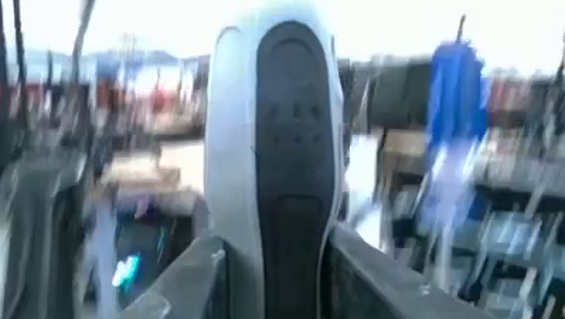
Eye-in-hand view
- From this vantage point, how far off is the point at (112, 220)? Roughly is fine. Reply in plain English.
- The point at (112, 220) is at a depth of 2.0 metres.
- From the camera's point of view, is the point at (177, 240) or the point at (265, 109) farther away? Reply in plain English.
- Of the point at (265, 109) and the point at (177, 240), the more remote from the camera is the point at (177, 240).
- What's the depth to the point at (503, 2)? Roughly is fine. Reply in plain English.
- The point at (503, 2) is at a depth of 4.1 metres.
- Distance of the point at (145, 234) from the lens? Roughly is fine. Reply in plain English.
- The point at (145, 234) appears at a camera distance of 2.4 metres.
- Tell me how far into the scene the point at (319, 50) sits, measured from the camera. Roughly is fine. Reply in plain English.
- The scene depth at the point at (319, 50) is 0.1 metres.
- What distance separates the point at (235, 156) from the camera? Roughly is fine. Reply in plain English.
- From the viewpoint of this photo, the point at (235, 156) is 0.1 metres away.
